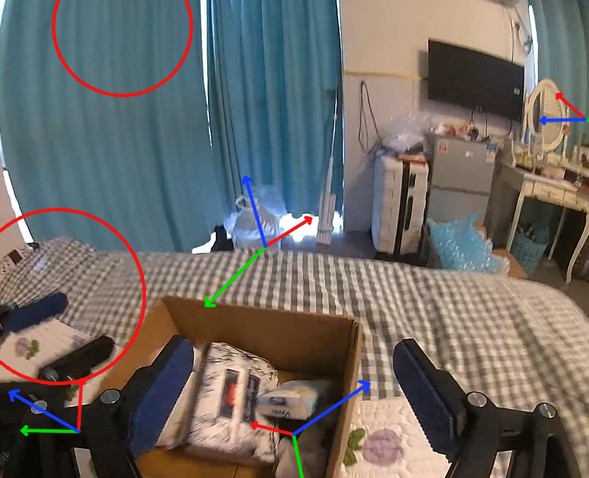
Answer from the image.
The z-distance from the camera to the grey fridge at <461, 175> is 1.3 meters.
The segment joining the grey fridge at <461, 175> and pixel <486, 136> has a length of 0.5 meters.
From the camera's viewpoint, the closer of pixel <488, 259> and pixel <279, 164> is pixel <488, 259>.
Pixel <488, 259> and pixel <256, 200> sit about 1.2 meters from each other.
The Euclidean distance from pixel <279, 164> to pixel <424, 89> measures 1.2 meters.
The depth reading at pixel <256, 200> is 1.5 meters.
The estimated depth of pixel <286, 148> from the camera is 2.0 meters.
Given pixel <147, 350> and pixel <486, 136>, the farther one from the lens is pixel <486, 136>.
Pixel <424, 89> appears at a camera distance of 1.5 meters.
